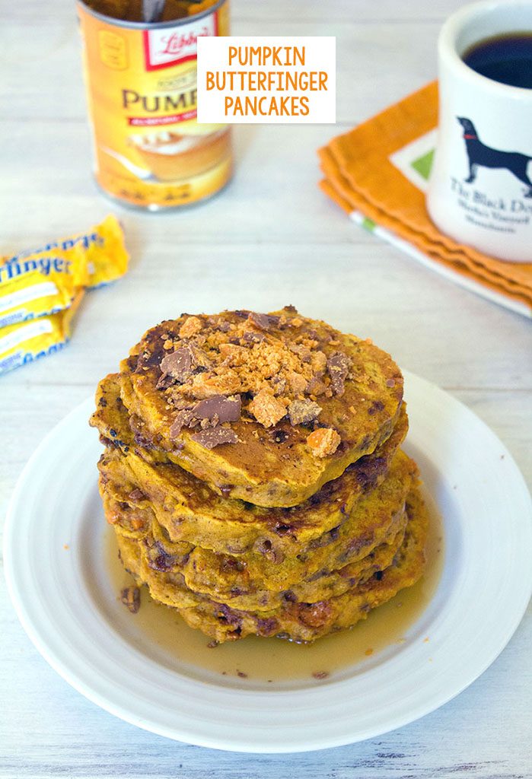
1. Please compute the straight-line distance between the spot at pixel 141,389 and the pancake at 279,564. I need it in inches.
around 3.6 inches
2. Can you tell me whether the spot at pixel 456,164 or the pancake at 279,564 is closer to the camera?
the pancake at 279,564
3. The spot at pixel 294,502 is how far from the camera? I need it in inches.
around 23.2 inches
